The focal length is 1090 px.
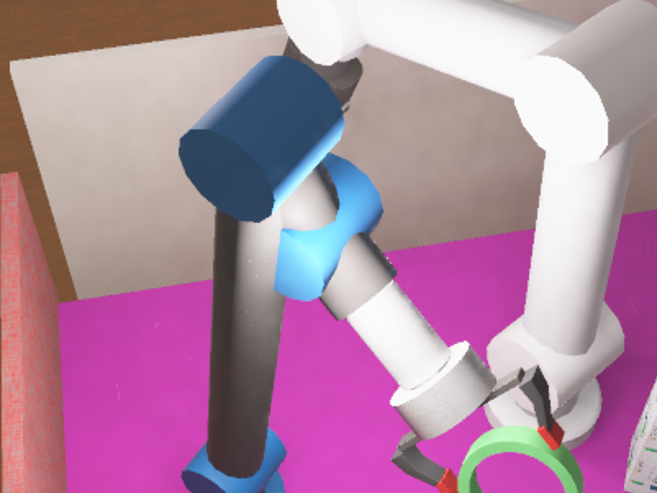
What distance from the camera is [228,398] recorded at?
0.995 metres

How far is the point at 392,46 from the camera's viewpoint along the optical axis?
3.500 feet

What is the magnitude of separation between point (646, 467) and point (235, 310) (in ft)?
1.894

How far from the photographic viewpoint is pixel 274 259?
2.688ft

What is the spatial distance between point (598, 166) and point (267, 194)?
1.279 ft

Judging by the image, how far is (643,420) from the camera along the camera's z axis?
4.055ft

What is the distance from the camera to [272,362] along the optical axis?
3.164 ft

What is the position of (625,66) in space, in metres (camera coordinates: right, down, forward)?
(0.244, -0.148, 0.904)

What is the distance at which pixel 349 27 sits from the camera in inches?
42.29

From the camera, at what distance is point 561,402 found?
119.1cm

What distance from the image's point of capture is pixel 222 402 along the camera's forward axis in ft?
3.303

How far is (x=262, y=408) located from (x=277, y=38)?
0.660 metres

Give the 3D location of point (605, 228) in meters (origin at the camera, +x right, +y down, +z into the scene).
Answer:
(0.263, -0.017, 1.043)

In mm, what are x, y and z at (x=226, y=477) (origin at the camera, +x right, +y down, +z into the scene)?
(-105, 239, 1128)

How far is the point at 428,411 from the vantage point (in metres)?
0.822
